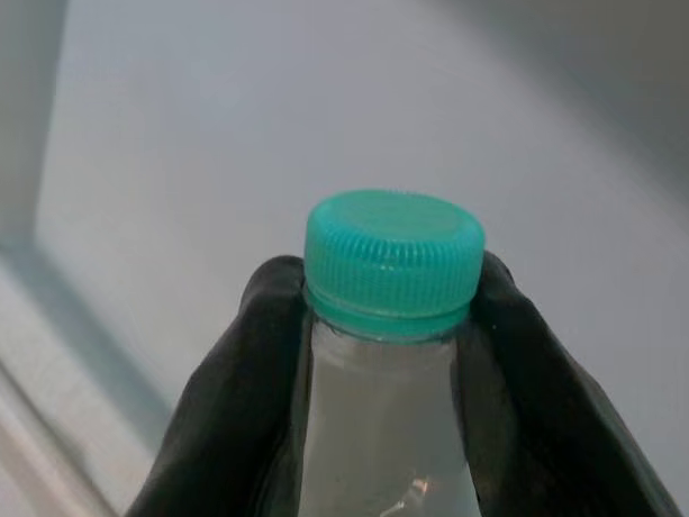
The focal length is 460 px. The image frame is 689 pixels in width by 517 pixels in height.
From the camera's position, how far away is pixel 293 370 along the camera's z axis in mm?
63

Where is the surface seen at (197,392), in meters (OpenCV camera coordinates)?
(-0.020, 0.018, 0.061)

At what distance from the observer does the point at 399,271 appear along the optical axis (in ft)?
0.221

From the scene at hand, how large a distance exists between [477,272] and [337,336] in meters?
0.025

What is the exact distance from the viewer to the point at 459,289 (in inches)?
2.83

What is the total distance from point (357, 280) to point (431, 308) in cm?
1.3

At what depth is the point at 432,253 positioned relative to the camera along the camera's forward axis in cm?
6.7

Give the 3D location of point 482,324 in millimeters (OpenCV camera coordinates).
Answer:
(22, 10, 71)

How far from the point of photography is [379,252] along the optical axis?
0.220 feet

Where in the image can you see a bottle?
[388, 427]

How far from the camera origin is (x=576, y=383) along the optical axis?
0.203ft

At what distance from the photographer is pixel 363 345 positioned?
0.075m

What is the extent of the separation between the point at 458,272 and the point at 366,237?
15 mm

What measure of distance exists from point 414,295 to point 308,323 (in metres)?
0.017

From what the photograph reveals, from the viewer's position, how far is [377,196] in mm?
84
